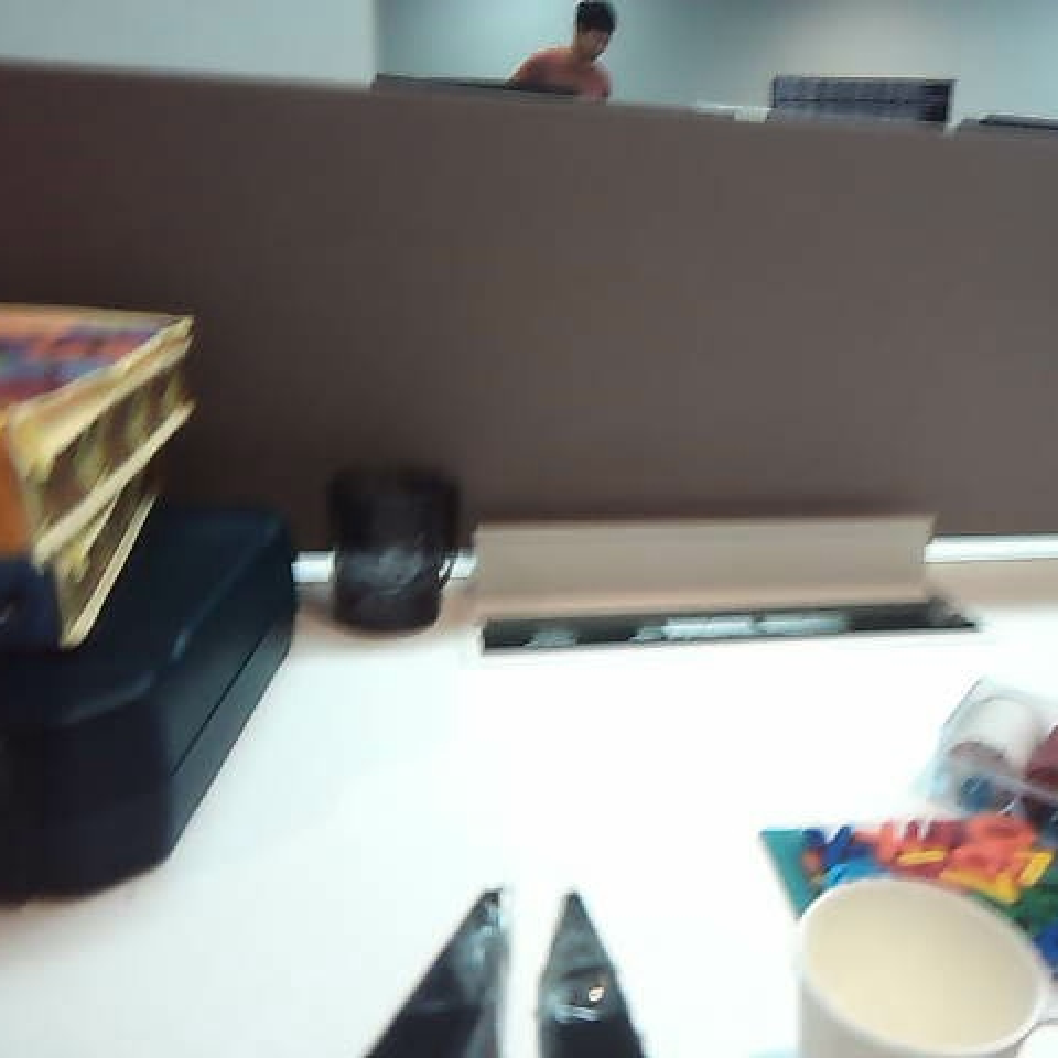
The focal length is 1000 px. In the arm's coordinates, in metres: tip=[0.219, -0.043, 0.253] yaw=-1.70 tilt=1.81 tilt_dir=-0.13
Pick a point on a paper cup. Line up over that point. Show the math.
Paper cup: at (913, 970)
Spot straight below the gripper: below the image
Offset right in the image ≈ 0.108 m
Offset up in the image ≈ 0.210 m
Image right, in the arm's axes = (cos(yaw), sin(yaw)) = (cos(-1.70), sin(-1.70)) = (-0.129, -0.992)
Image up, in the arm's axes = (-sin(yaw), cos(yaw)) = (0.992, -0.129)
Move = offset right × image right + offset up × image up = 0.108 × (-0.129, -0.992) + 0.210 × (0.992, -0.129) = (0.194, -0.134) m
Target = tip + move = (0.219, -0.043) + (0.194, -0.134) = (0.413, -0.177) m
Length of the move = √(0.194² + (-0.134)²) = 0.236 m
Already lined up (within 0.02 m)? 0.236 ≥ 0.02, so no
